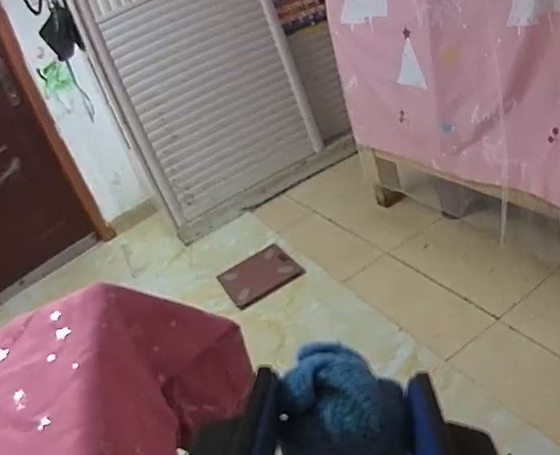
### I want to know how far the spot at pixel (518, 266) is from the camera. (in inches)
52.6 in

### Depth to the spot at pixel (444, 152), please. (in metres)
1.385 m

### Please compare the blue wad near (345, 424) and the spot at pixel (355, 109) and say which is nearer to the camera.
the blue wad near (345, 424)

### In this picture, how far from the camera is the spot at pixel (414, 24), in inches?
50.8 in

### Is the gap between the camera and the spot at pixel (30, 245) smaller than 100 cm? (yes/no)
no

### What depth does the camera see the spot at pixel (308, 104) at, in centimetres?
224.9 cm

